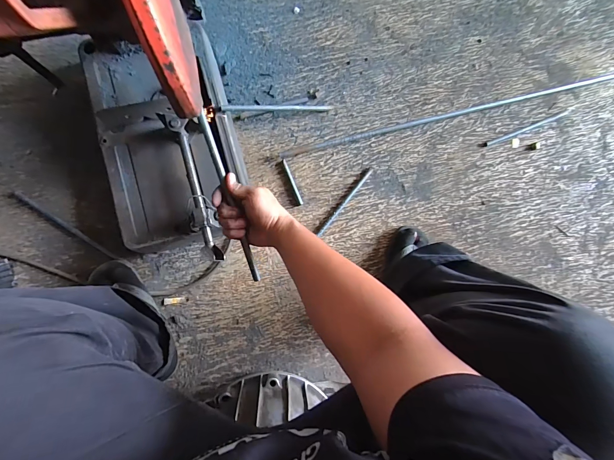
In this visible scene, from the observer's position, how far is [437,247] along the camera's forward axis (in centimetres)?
53.0

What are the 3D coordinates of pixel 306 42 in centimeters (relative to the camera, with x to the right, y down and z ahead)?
(-0.2, -45.2, 74.3)

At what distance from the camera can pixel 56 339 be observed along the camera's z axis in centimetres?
27.3

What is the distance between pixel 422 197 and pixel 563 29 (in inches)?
24.55

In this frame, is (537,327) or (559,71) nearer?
(537,327)

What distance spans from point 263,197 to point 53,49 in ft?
2.163

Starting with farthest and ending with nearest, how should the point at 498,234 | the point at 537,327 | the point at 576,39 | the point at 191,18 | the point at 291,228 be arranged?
1. the point at 576,39
2. the point at 498,234
3. the point at 191,18
4. the point at 291,228
5. the point at 537,327

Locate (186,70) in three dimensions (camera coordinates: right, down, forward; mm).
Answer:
(-122, -163, 313)

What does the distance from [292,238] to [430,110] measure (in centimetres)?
56.2

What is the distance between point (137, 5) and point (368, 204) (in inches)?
22.08

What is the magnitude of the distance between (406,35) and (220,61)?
1.520ft

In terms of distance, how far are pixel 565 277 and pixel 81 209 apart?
1113 mm

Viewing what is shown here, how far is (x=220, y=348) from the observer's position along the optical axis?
0.649m

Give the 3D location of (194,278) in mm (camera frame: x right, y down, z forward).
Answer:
(-241, 104, 659)

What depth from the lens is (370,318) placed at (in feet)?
1.022

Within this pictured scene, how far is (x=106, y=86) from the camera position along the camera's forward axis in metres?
0.614

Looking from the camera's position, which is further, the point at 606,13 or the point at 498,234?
the point at 606,13

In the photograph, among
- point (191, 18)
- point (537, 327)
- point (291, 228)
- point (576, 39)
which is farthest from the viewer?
point (576, 39)

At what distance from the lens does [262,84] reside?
2.366 feet

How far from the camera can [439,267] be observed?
1.549ft

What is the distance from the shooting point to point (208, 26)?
0.719 meters

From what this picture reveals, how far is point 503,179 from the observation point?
0.760 metres

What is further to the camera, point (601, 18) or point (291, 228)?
point (601, 18)
